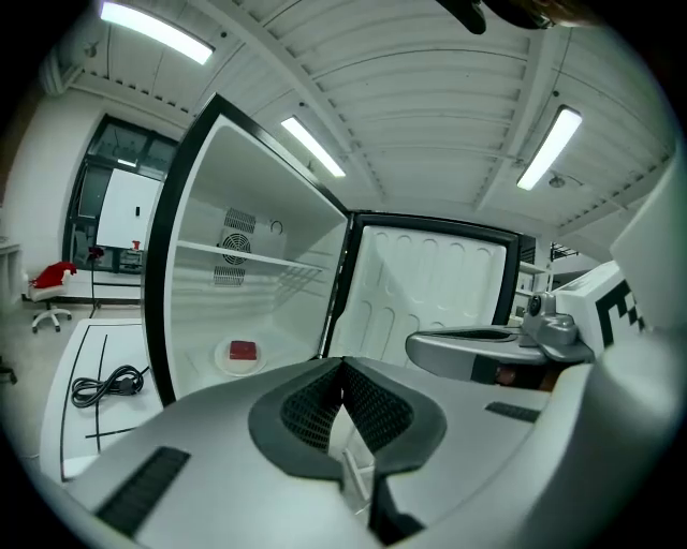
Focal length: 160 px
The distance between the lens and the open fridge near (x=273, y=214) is 46 centimeters.
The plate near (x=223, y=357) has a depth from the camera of 30 centimeters.
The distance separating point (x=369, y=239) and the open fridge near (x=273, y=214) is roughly 30 centimeters.
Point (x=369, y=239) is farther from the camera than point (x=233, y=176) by 18 centimeters.
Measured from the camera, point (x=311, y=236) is 49 centimeters away.
